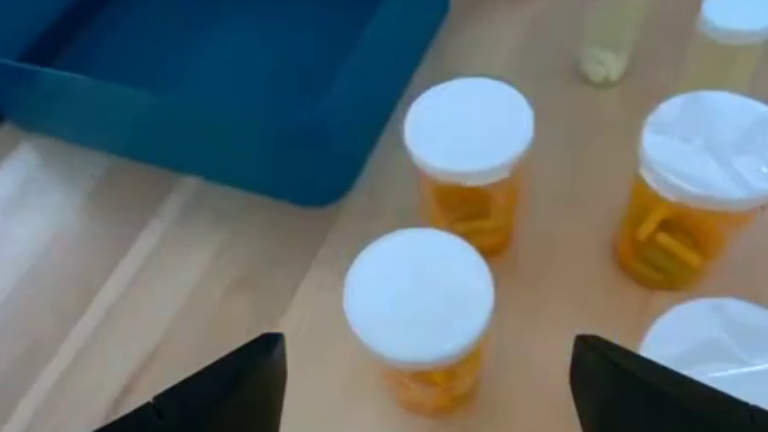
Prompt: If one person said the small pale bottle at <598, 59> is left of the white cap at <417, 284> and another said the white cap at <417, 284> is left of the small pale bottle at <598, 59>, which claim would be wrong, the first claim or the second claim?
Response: the first claim

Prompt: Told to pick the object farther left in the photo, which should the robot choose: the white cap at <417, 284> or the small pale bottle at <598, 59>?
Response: the white cap

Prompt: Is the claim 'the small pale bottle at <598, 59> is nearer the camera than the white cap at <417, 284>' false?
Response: yes

